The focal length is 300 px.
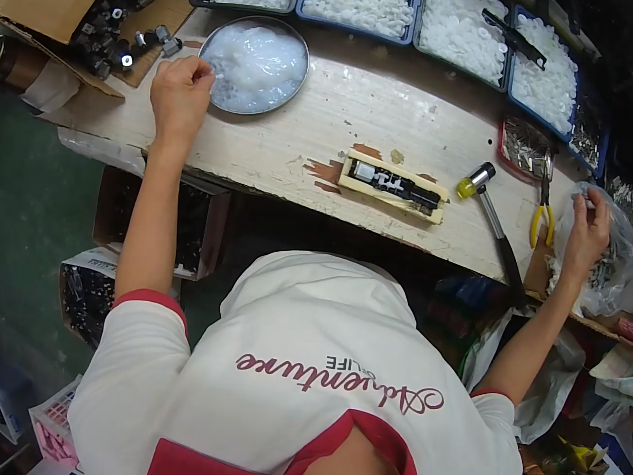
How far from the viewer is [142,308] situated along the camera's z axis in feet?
0.74

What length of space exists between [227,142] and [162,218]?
0.14 metres

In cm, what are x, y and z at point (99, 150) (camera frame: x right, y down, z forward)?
(-31.8, -12.8, 34.9)

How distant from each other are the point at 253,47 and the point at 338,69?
112 millimetres

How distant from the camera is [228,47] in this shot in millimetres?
315

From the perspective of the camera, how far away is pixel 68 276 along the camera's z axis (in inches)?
27.87

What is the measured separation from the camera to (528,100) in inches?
12.32

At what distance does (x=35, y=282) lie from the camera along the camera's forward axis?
1.03 metres

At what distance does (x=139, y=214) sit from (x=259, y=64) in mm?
226

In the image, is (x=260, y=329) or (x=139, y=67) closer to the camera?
(x=260, y=329)

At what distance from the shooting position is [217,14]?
33.1 cm

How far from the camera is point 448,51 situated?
30.2 cm

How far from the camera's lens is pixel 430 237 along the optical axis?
38.3 cm

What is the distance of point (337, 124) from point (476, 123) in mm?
209

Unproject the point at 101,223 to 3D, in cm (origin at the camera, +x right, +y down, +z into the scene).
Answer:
(-60.4, -3.2, 69.4)

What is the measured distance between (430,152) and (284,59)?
220 millimetres

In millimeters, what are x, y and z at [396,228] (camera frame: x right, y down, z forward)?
(104, -10, 380)

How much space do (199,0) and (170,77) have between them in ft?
0.55

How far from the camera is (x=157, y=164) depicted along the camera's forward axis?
10.48 inches
